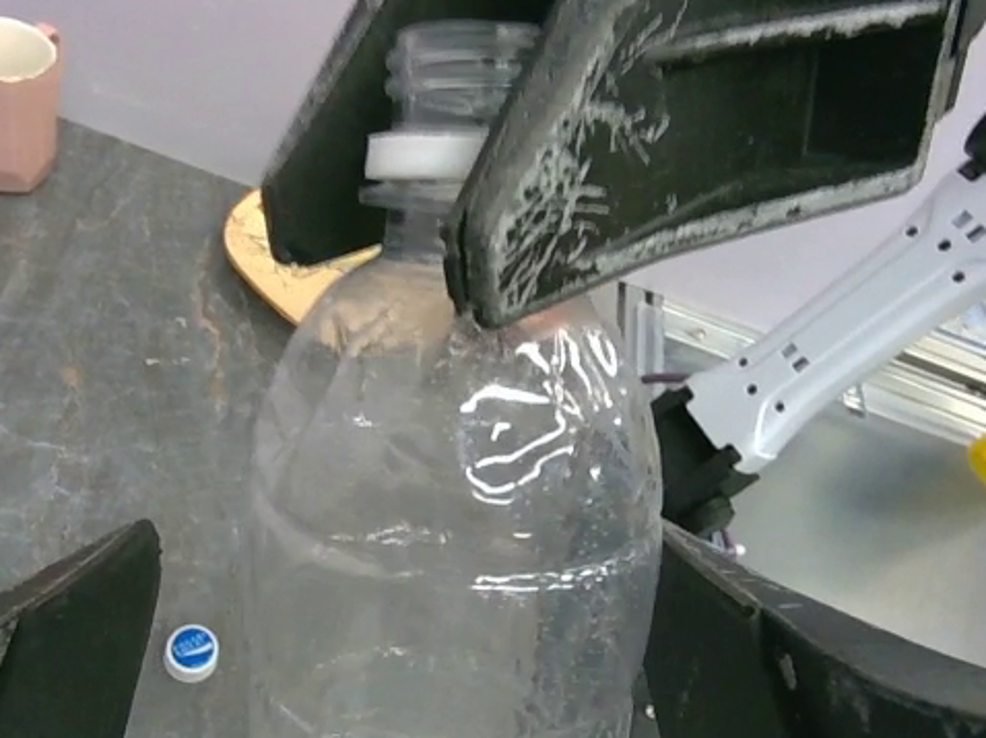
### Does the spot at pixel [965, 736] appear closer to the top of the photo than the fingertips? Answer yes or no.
no

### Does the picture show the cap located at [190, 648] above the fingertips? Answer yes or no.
no

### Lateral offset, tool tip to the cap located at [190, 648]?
left by 12 centimeters

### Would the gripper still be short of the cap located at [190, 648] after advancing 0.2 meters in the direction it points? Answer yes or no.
no

